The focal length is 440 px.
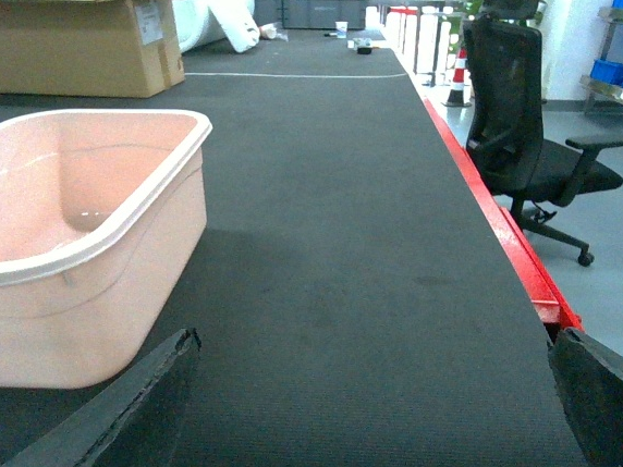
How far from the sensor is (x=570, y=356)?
3.44 inches

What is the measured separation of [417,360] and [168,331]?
0.766ft

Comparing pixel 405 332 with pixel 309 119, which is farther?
pixel 309 119

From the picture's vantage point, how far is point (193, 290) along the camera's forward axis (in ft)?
1.556

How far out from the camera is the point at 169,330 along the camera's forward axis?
1.377 feet

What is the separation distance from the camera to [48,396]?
35.8 centimetres

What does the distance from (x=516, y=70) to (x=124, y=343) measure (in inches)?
59.96

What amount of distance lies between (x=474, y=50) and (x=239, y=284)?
1.541 meters

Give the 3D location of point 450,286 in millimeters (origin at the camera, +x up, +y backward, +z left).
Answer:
(-59, -469, -152)

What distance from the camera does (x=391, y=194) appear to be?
685 mm

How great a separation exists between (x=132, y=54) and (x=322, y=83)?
55.7cm

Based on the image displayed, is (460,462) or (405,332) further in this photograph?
(405,332)

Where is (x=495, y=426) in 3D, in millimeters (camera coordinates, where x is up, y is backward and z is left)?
(-149, -326, -142)

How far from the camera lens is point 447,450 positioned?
12.32 inches

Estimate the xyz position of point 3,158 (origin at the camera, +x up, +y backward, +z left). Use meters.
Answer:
(0.081, -0.490, 0.333)

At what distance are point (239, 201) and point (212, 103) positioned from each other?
0.611 m

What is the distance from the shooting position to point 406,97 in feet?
4.041

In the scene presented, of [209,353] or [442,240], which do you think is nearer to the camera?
[209,353]

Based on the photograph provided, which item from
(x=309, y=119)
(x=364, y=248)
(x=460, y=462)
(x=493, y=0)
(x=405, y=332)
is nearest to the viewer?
(x=460, y=462)

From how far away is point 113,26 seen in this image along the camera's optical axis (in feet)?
3.733

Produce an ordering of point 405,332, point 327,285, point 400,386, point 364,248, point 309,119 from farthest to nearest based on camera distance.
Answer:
point 309,119 → point 364,248 → point 327,285 → point 405,332 → point 400,386

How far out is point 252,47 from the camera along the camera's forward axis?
209.2cm

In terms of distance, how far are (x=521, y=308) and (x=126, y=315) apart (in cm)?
37.1
